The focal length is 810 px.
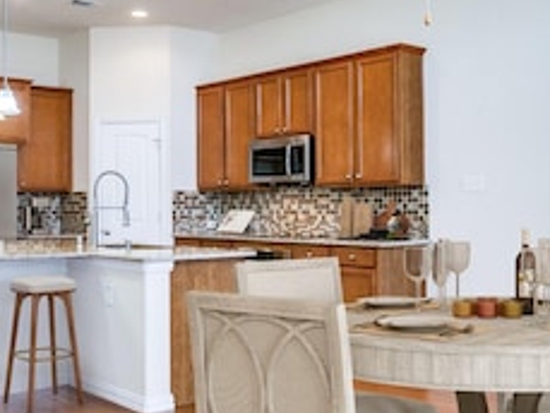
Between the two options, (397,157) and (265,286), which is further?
(397,157)

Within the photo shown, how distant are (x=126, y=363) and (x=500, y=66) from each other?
330cm

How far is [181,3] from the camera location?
672 cm

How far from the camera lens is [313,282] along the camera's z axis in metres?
2.98

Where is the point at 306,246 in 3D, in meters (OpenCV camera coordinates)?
(0.23, 0.31, 6.34)

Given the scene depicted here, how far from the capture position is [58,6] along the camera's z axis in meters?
6.74

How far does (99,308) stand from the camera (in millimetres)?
4796

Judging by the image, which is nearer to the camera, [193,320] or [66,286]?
[193,320]

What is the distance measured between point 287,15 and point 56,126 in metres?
2.48

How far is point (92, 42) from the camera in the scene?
7554 millimetres

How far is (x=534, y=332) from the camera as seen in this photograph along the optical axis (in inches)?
87.5

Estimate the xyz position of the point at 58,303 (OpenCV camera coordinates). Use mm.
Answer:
(-1388, 621, 5082)

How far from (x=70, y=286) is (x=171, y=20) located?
3.50 meters

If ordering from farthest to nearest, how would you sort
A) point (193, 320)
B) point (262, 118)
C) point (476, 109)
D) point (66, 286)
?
1. point (262, 118)
2. point (476, 109)
3. point (66, 286)
4. point (193, 320)

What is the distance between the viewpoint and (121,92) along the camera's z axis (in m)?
7.59

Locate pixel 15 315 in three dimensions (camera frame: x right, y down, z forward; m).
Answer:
(-1.51, 0.63, 4.58)

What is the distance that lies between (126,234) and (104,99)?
1293 mm

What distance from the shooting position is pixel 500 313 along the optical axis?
8.38 feet

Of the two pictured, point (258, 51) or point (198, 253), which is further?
point (258, 51)

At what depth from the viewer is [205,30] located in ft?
25.4

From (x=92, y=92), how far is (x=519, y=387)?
6.22m

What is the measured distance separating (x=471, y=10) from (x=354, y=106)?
1092 millimetres

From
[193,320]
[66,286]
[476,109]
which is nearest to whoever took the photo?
[193,320]
